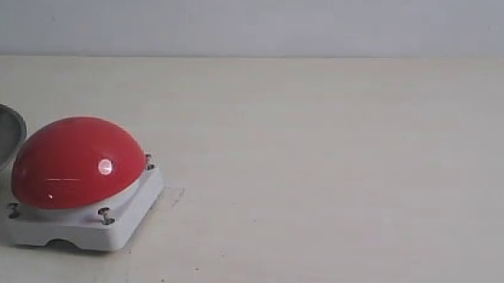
Is the breadth of the red button located at (80, 161) smaller than 6 inches? (Y/N) Y.
